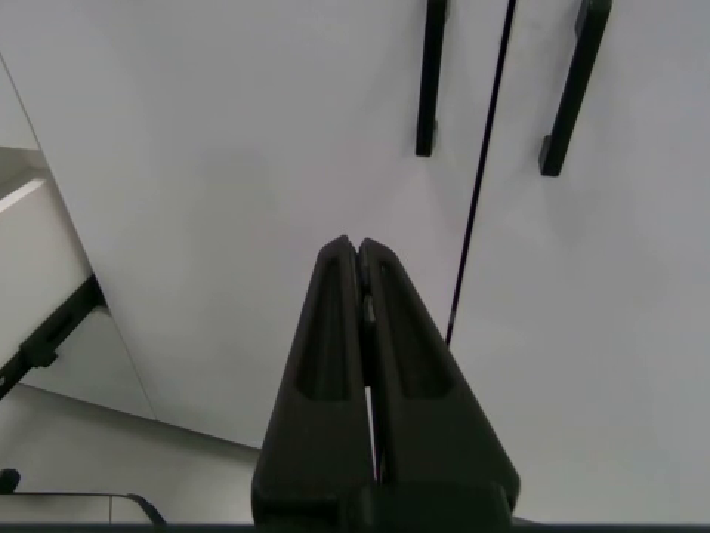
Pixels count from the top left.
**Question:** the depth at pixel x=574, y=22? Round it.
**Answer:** about 28 cm

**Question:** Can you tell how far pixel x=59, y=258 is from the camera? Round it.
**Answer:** about 49 cm

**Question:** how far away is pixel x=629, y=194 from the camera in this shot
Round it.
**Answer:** about 33 cm

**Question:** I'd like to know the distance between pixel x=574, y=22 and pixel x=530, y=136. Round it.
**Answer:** about 7 cm

